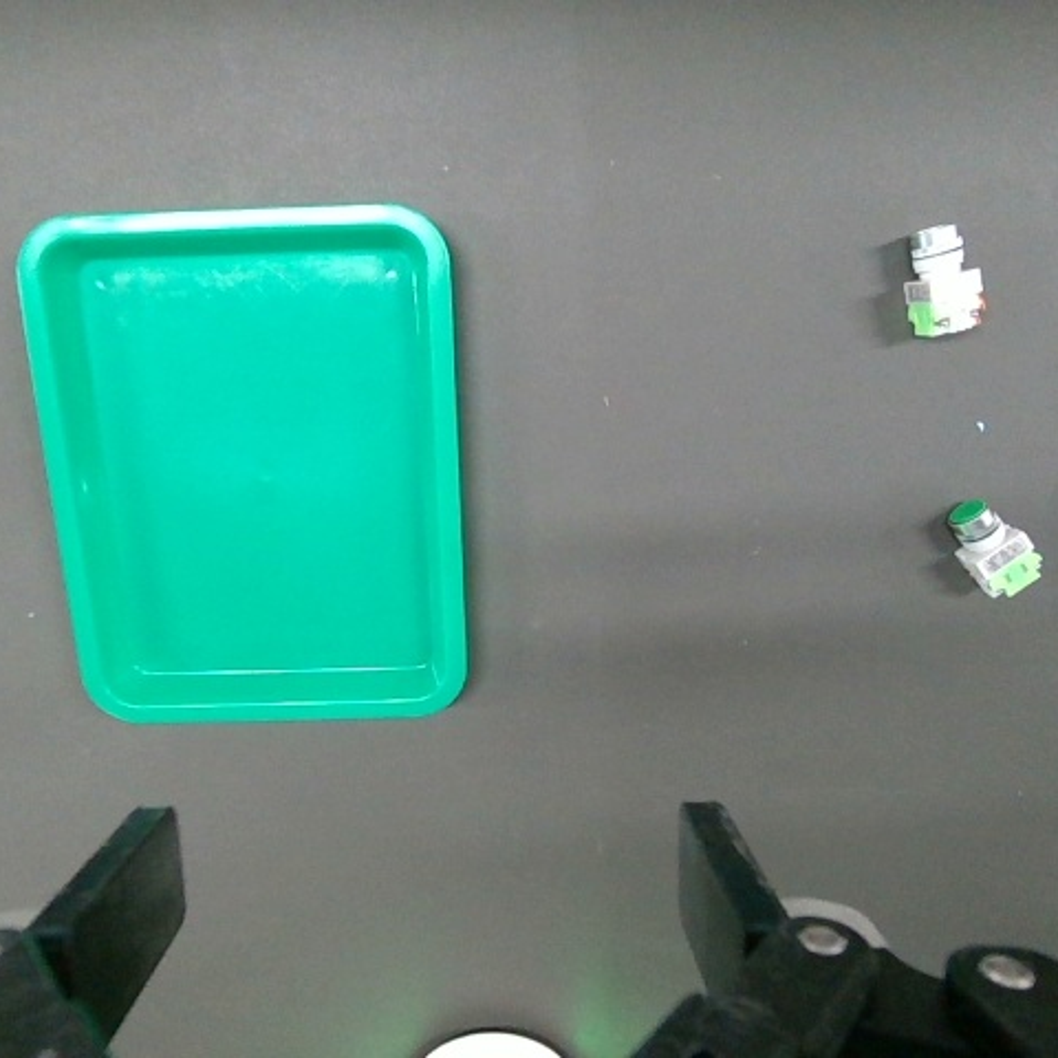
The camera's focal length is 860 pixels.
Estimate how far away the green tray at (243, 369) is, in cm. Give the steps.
Physical span ≈ 33.3 cm
Opposite edges: (232, 212), (252, 719)
Apparent span = √((252 - 232)² + (719 - 212)²) = 507 px
Distance = focal length × physical span / apparent span = 860 × 33.3 / 507 = 56.5 cm
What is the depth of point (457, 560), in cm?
55.7
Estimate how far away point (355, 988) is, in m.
0.68
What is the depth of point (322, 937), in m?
0.67
